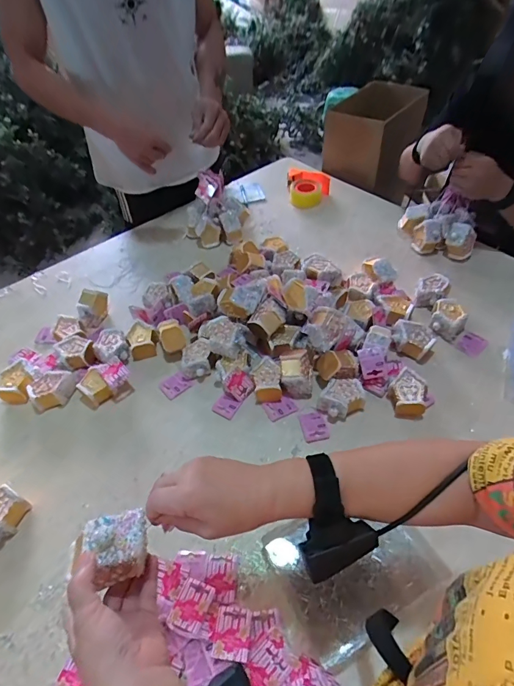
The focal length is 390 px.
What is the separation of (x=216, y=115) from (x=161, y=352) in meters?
0.596

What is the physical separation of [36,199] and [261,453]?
2182 millimetres

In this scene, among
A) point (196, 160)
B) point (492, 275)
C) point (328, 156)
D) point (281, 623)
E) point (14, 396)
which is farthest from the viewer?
point (328, 156)

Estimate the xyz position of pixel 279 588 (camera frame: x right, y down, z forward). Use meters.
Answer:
(0.033, 0.353, 0.556)

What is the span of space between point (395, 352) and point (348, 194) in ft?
2.074

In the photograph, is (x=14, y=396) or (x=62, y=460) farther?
(x=14, y=396)

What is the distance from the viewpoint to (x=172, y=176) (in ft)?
3.397

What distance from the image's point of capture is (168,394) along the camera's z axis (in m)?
0.786

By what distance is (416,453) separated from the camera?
0.371m

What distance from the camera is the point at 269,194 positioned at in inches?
49.07

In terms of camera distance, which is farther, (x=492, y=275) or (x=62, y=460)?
(x=492, y=275)

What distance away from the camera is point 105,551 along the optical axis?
1.163 ft

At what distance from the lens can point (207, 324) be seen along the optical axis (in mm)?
817

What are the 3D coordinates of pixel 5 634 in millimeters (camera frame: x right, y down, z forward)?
(-351, 406, 539)

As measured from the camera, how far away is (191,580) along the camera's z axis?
1.838 feet

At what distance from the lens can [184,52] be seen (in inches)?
38.40

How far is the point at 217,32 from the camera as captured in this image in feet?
3.200

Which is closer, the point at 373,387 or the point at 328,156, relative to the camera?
the point at 373,387

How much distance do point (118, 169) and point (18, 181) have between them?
1.413 m

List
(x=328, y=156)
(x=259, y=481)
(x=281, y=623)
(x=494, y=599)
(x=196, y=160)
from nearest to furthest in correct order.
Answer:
(x=494, y=599)
(x=259, y=481)
(x=281, y=623)
(x=196, y=160)
(x=328, y=156)

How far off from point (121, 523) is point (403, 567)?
0.428 m

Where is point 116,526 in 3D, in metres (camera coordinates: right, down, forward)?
(-0.135, 0.175, 0.370)

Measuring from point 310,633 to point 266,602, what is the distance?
2.70 inches
